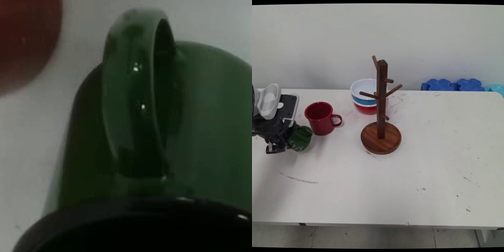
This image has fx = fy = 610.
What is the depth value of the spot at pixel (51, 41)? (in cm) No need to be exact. 26
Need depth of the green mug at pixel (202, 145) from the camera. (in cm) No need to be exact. 16
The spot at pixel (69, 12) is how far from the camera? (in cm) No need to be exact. 27
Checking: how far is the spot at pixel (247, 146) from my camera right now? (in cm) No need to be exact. 17
